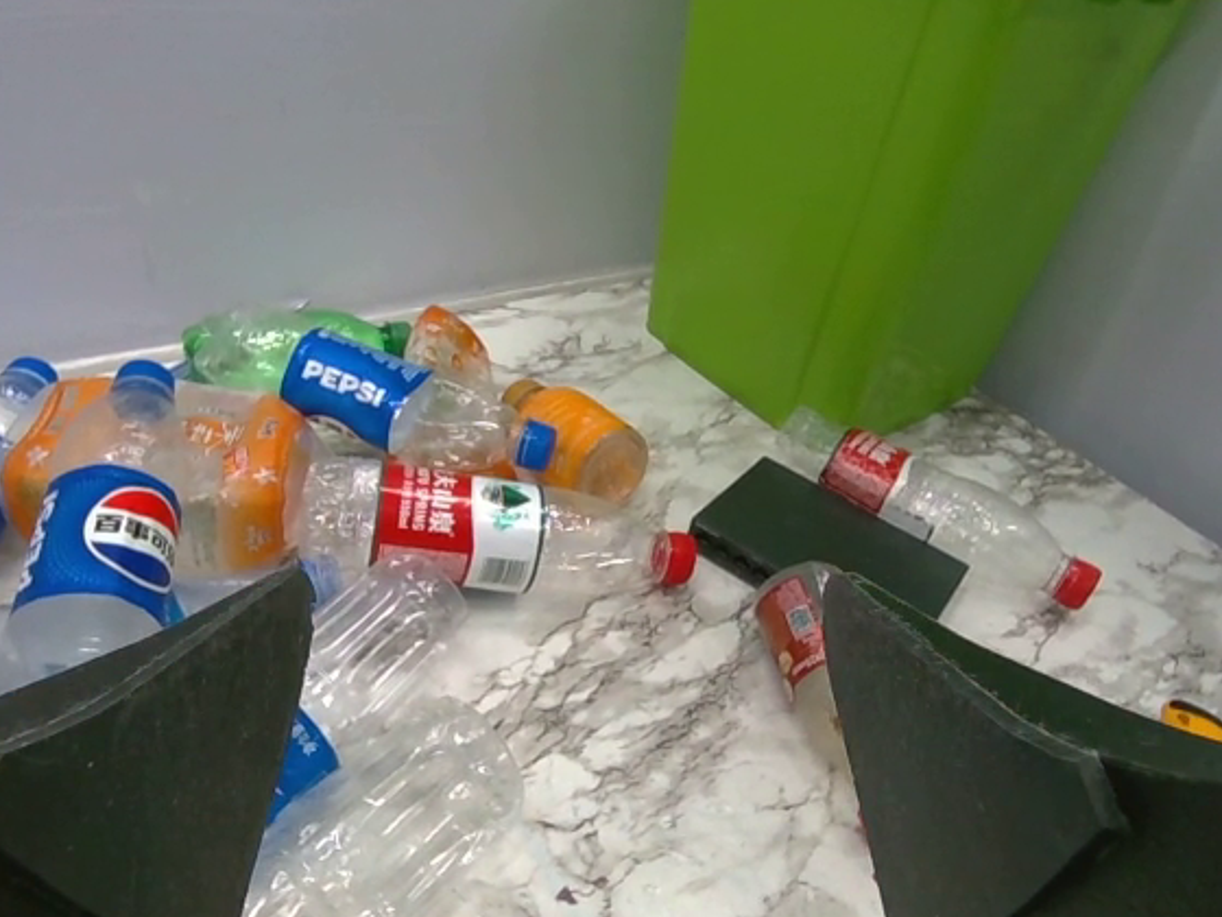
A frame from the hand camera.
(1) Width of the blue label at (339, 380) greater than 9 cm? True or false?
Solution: False.
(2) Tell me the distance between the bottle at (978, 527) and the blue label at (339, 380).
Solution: Around 42.2 cm.
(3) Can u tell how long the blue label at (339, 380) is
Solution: Around 7.5 cm.
